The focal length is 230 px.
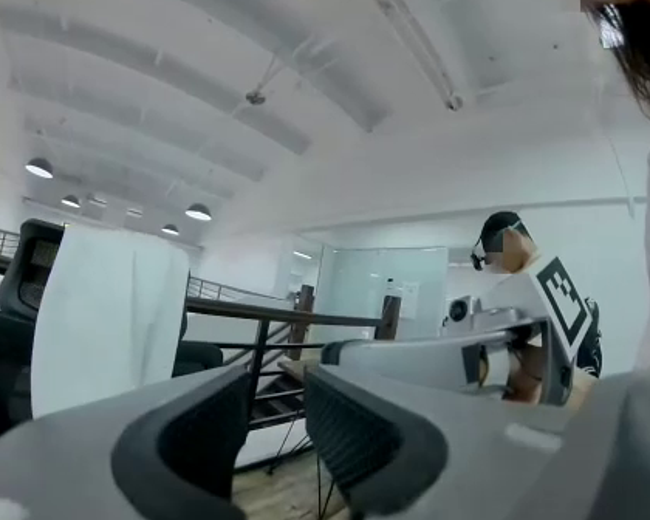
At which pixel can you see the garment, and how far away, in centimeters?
(109, 319), 18.8 centimeters

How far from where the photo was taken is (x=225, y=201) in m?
5.990

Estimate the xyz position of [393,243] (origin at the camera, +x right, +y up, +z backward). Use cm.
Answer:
(142.3, 32.7, -486.3)

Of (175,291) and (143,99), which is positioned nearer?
(175,291)

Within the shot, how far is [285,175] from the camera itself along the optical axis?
4404 millimetres

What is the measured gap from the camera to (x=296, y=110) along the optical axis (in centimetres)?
310.8

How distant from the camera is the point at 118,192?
15.562ft

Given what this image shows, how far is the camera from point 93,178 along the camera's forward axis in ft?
13.685

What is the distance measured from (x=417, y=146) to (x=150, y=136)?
4513mm

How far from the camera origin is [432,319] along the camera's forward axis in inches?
158.90

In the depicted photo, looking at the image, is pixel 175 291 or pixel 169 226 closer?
pixel 175 291

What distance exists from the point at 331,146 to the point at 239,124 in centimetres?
160.6

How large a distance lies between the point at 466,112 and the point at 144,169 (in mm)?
6044

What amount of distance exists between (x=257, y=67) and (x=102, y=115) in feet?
10.219

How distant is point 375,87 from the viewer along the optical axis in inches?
98.59

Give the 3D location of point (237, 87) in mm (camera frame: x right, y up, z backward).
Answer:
(-1093, 2393, -2580)

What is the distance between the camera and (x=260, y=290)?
177.28 inches

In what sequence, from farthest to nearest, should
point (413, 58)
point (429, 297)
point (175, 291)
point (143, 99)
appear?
point (429, 297) → point (143, 99) → point (413, 58) → point (175, 291)
